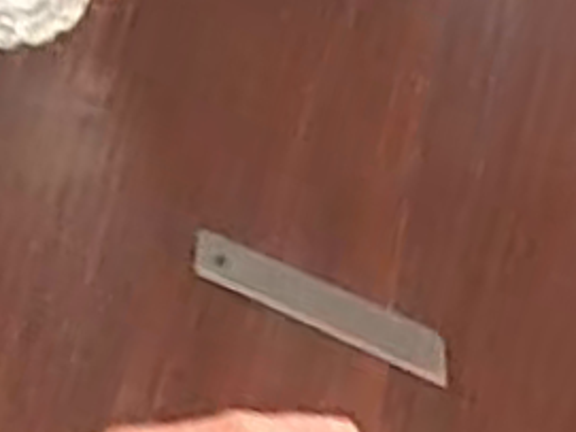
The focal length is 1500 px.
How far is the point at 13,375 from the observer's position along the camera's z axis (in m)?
0.515

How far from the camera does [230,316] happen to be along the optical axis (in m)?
0.520

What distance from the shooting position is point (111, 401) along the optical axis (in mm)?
491

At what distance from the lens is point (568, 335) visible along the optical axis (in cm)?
51.1

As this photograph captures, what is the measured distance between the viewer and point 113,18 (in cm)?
62.8

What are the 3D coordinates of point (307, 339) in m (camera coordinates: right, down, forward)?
(0.007, 0.042, 0.514)

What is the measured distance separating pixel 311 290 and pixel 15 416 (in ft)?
0.362

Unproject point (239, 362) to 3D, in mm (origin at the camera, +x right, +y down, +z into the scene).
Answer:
(-17, 50, 504)

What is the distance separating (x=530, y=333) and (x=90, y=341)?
151 millimetres

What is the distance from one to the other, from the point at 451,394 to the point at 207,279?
0.318 ft

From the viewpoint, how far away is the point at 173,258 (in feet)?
1.770

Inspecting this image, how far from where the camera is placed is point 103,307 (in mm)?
526

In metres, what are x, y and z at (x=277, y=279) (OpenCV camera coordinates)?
(-0.004, 0.023, 0.528)

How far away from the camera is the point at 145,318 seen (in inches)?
20.51

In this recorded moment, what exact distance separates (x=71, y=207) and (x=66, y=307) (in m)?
0.056

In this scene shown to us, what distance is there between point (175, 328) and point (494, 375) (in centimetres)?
11.0

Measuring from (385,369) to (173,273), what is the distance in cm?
8.5

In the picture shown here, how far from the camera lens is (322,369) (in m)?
0.506
